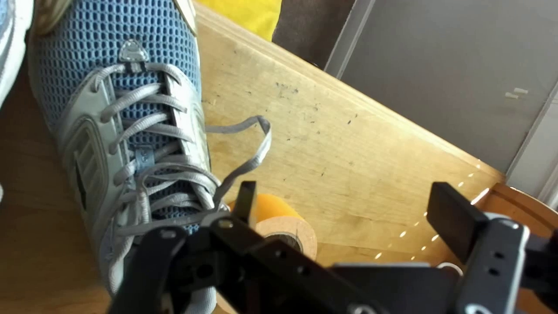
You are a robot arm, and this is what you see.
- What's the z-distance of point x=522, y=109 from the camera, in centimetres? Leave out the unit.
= 70.6
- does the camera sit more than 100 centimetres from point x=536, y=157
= no
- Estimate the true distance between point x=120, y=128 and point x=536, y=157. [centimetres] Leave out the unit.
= 79.5
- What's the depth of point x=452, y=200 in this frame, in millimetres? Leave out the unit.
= 138
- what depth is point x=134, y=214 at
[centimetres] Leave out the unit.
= 17.7
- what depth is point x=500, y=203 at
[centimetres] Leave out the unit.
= 61.0
